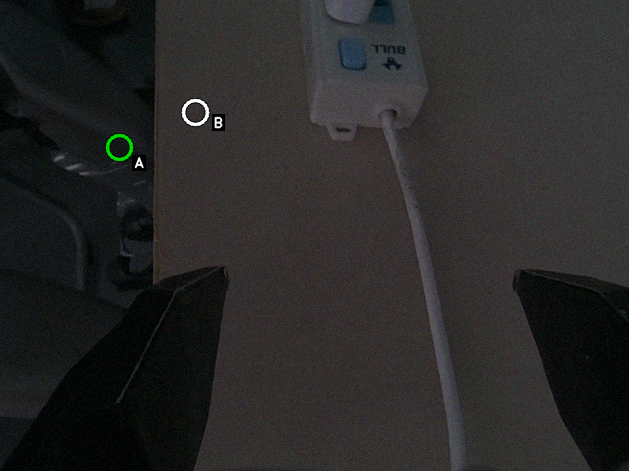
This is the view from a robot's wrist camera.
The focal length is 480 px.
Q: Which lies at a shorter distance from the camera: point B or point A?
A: point B
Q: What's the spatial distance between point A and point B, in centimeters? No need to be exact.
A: roughly 27 centimeters
